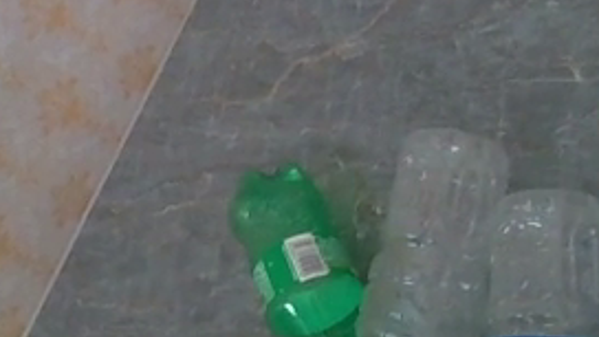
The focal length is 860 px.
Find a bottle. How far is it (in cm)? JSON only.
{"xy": [309, 283], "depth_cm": 49.4}
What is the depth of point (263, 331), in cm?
57.3
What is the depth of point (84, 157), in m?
0.836
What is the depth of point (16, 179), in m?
0.798
